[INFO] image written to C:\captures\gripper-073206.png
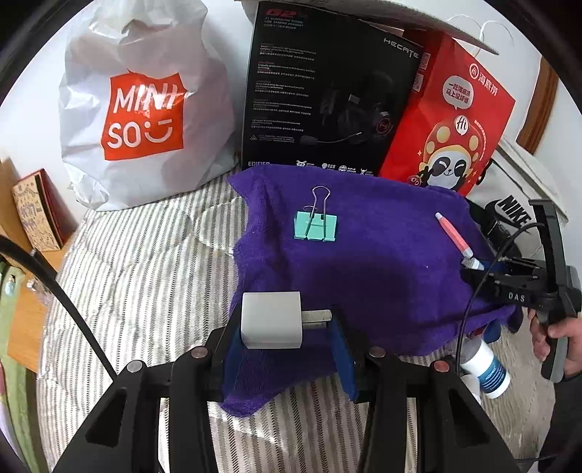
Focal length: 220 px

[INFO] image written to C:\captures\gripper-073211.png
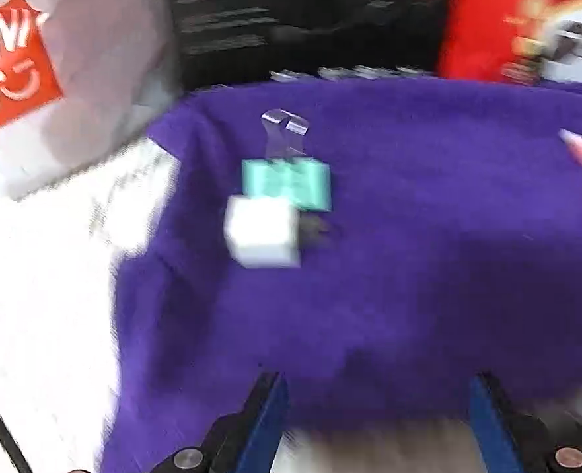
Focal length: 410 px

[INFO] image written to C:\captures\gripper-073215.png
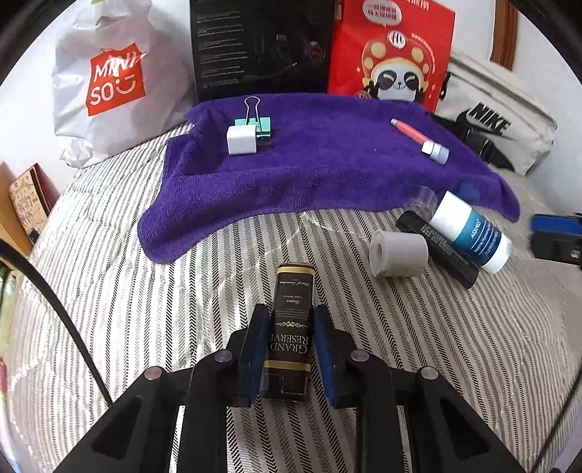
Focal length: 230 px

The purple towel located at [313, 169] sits 15.4 centimeters from the camera.
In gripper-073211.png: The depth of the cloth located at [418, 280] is 19.5 centimeters.
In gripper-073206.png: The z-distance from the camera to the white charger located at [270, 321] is 9.8 centimeters.
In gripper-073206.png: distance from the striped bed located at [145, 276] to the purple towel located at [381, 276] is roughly 23.0 centimeters
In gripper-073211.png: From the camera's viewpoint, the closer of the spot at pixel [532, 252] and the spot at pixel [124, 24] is the spot at pixel [532, 252].
